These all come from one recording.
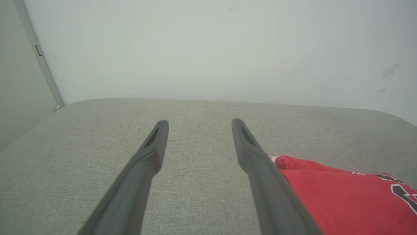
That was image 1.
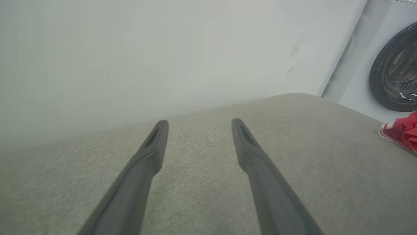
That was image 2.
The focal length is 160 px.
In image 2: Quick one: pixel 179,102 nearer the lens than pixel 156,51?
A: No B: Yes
A

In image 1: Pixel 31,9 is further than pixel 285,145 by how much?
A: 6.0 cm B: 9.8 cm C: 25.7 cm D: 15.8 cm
D

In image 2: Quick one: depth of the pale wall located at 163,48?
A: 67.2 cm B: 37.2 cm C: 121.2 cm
B

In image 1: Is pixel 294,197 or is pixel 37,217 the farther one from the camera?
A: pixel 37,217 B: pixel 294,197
A

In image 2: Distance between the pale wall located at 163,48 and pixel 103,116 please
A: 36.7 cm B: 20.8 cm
B

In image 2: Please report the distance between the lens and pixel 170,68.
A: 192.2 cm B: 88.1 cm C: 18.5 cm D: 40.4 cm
D

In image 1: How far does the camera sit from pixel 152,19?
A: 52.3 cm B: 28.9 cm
A

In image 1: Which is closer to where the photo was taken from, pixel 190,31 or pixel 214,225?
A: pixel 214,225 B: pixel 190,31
A

